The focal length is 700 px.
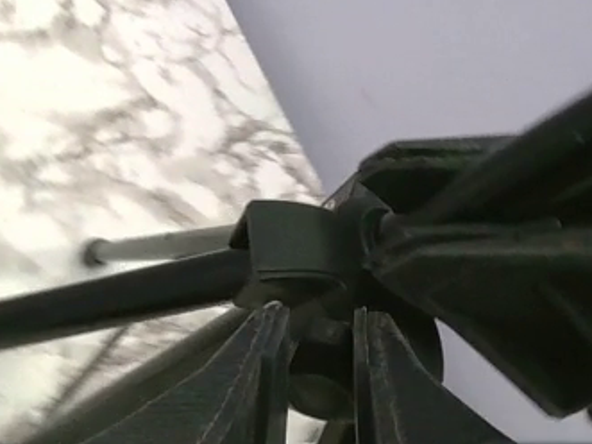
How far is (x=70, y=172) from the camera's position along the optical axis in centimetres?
49.8

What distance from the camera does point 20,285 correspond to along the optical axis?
1.411 feet

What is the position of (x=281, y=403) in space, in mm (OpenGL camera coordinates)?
(-3, -38, -146)

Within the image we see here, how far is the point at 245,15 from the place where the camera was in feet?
2.566

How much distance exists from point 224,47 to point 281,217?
1.902 feet

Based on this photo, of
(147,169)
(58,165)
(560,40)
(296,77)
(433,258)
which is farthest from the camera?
(296,77)

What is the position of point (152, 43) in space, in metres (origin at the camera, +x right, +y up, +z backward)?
(-0.125, 0.156, -0.632)

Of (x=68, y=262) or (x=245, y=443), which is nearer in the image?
(x=245, y=443)

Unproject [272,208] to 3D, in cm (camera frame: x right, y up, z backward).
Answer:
(-0.5, 0.3, -16.5)

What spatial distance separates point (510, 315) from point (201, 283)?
7.5 centimetres

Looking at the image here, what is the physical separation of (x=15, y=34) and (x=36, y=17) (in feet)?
0.104

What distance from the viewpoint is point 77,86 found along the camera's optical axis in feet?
1.777

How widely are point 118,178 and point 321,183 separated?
0.249 meters

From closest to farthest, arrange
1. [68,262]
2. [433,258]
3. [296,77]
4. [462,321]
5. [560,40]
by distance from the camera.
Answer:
[433,258]
[462,321]
[68,262]
[560,40]
[296,77]

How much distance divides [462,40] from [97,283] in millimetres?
546

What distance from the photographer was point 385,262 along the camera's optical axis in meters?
0.149

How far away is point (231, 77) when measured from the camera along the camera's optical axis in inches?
27.35

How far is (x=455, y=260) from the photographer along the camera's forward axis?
0.147m

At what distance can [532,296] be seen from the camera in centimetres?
16.0

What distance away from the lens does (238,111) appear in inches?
26.68

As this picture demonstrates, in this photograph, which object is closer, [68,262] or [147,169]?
[68,262]

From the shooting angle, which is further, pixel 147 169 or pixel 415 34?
pixel 415 34

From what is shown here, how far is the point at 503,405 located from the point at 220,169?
34.6cm
